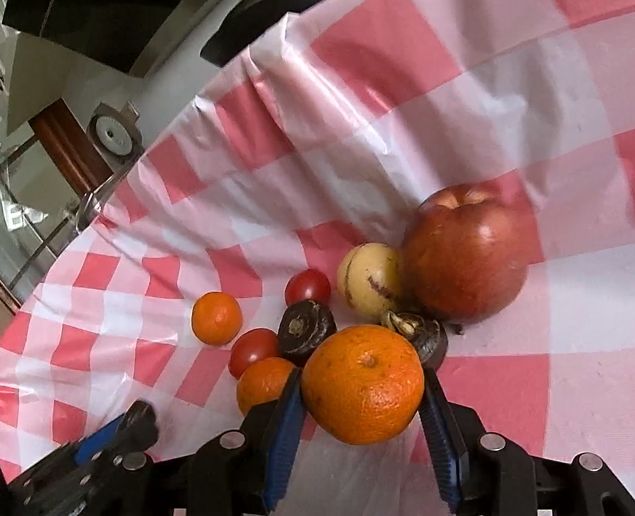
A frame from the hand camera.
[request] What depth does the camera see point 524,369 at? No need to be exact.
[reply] 12 centimeters
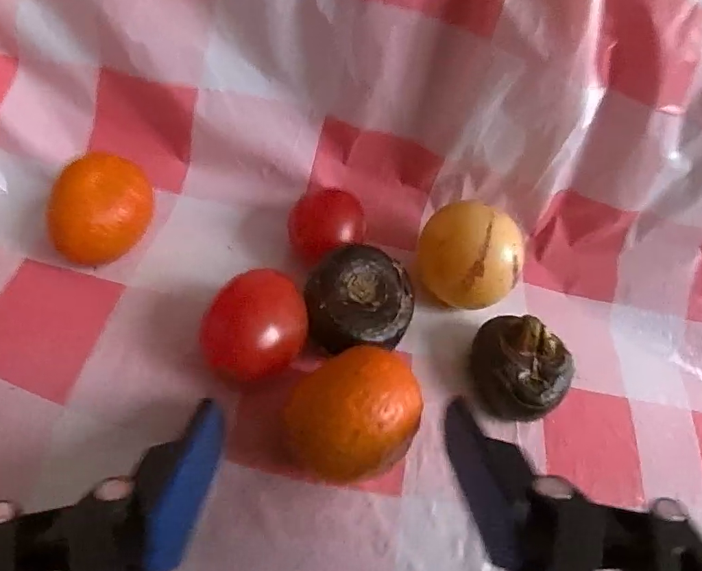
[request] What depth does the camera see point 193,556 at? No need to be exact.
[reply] 9 centimeters
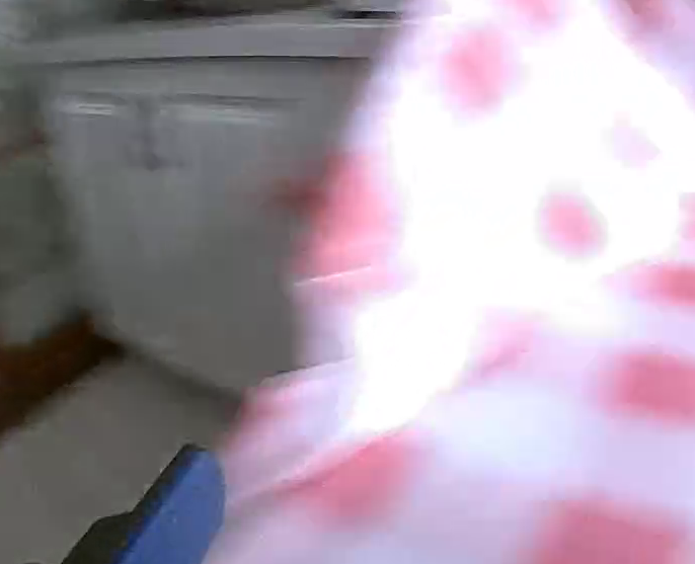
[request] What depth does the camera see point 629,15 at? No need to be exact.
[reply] 47 centimeters
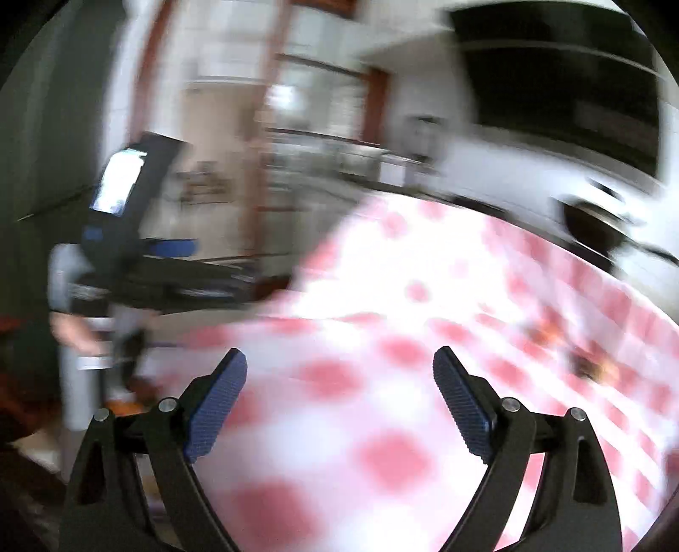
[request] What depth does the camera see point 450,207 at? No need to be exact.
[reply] 44 centimeters
